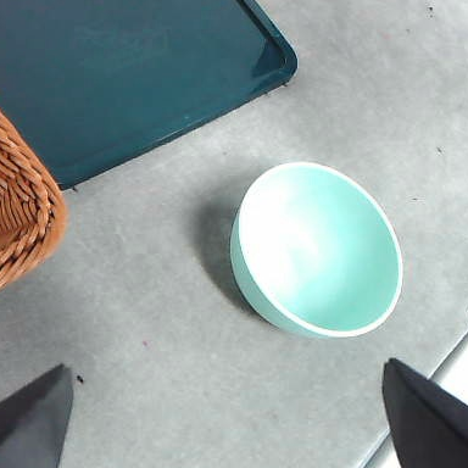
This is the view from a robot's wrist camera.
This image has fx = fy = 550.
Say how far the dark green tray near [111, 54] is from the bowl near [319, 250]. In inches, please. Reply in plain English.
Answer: From the dark green tray to the bowl it is 8.4 in.
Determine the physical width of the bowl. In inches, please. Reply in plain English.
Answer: In reality, the bowl is 4.7 in wide.
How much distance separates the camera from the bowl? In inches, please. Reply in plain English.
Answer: From the viewpoint of this photo, the bowl is 16.6 in away.
